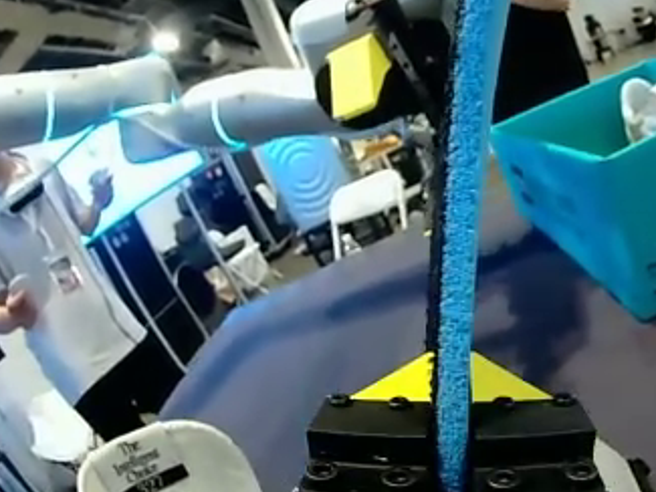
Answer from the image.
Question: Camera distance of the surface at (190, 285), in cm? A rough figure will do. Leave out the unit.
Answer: 354

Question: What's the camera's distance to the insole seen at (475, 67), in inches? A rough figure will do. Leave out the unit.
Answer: 2

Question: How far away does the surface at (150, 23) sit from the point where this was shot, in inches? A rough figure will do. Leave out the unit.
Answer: 241

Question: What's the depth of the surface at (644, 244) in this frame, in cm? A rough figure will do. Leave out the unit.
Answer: 23

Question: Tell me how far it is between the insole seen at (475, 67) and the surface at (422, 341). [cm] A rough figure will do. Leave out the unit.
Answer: 40

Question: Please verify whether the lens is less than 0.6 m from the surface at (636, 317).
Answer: Yes

